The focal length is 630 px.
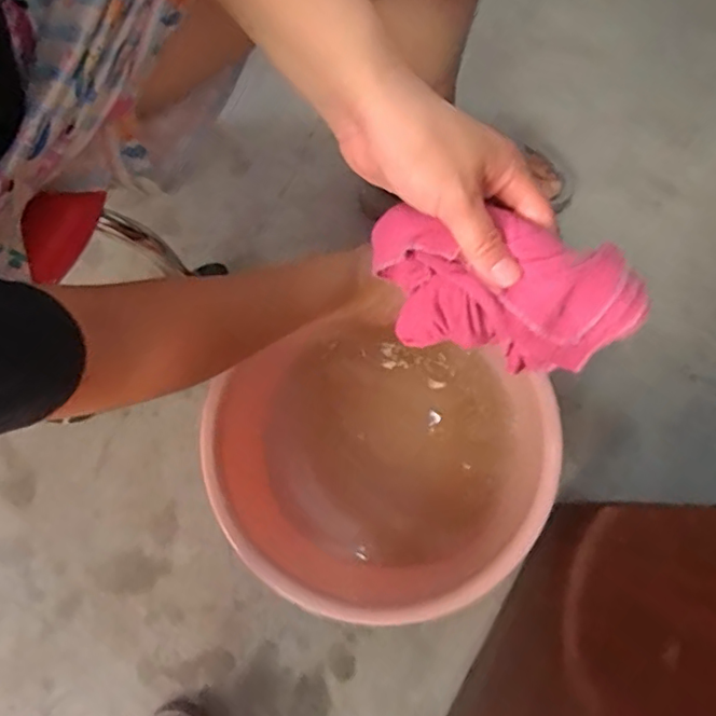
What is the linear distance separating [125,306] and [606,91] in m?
0.751

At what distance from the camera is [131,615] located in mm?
747

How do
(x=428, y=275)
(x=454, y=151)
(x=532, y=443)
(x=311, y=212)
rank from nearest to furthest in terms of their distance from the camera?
(x=454, y=151)
(x=428, y=275)
(x=532, y=443)
(x=311, y=212)

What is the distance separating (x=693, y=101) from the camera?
86.6cm

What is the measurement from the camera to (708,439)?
2.485ft

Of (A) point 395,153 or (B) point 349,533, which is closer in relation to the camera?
(A) point 395,153

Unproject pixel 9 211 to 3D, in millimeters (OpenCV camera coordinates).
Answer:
(-237, -99, 429)

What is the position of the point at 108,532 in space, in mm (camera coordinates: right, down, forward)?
(-305, 212, 769)

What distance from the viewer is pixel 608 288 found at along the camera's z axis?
1.075ft

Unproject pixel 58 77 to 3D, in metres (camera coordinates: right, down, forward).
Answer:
(-0.178, -0.167, 0.376)

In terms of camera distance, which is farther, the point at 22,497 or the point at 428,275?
the point at 22,497

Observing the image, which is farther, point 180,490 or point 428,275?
point 180,490

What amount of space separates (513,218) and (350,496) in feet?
1.604

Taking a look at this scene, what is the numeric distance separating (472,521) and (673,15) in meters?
0.767

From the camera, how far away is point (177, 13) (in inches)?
15.76

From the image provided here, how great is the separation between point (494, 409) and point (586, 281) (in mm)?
387

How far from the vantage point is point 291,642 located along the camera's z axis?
73.0cm

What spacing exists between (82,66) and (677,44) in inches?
33.20

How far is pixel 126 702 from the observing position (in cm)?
73.1

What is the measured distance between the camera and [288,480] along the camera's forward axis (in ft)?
2.509

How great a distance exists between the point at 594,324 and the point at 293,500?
50.5cm

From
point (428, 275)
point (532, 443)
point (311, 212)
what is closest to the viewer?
point (428, 275)

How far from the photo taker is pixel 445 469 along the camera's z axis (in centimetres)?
72.1
